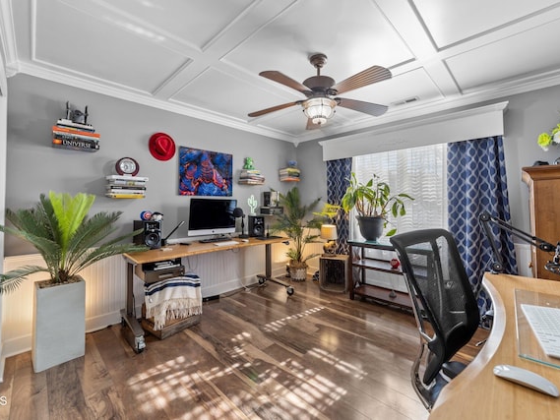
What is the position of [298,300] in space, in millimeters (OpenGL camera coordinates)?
(244, -1157, -3239)

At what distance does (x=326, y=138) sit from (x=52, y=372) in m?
4.12

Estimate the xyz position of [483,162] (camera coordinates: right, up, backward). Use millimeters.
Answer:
(2240, 517, -2707)

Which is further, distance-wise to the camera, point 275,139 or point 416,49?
point 275,139

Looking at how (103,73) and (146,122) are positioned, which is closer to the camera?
(103,73)

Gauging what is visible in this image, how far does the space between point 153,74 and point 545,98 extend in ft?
12.4

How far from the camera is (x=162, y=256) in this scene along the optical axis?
240 cm

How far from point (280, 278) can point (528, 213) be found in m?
3.19

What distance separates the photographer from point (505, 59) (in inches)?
82.4

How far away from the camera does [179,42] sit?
1973 millimetres

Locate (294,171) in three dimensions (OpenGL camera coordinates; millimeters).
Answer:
(260, 655, -4345)

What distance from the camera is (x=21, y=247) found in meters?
2.29

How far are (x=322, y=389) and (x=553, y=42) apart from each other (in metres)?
3.07

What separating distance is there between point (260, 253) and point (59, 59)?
307 cm

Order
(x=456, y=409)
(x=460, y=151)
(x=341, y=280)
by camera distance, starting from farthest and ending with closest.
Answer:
(x=341, y=280) → (x=460, y=151) → (x=456, y=409)

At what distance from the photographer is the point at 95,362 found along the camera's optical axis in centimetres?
204

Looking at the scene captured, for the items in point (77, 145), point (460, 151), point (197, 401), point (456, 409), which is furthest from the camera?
point (460, 151)

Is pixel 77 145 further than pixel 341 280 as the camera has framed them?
No

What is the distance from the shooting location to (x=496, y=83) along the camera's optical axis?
2488mm

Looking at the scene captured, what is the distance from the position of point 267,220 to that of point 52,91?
2.90 m

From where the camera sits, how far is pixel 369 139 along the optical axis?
3.52 m

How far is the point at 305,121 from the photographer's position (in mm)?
3799

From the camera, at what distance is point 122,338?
7.88ft
